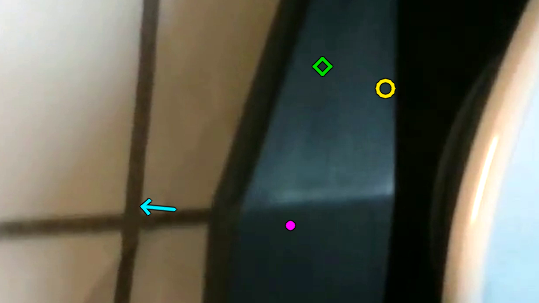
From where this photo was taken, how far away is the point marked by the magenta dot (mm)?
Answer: ~95 millimeters
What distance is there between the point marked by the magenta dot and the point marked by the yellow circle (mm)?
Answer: ~24 millimeters
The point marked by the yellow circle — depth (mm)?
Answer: ~104 millimeters
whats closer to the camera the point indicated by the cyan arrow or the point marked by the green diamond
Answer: the point marked by the green diamond
